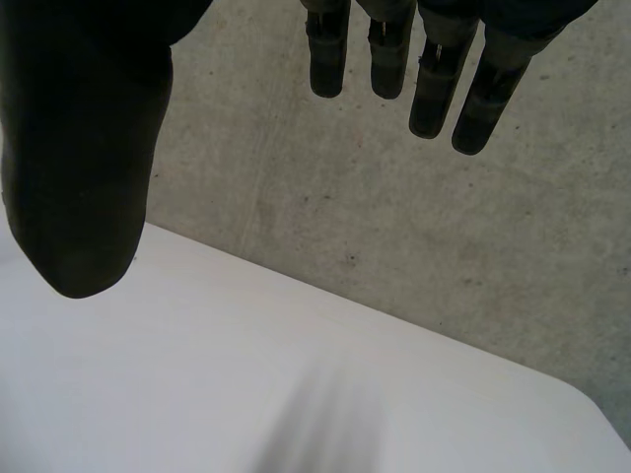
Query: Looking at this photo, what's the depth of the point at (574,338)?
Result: Close to 63.7 centimetres.
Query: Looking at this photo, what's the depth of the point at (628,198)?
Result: Close to 57.8 centimetres.
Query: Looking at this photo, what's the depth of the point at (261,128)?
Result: Close to 69.8 centimetres.
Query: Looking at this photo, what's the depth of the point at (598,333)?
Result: Close to 62.6 centimetres.
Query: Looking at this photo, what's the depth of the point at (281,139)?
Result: Close to 69.4 centimetres.
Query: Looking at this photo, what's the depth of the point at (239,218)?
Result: Close to 74.6 centimetres.
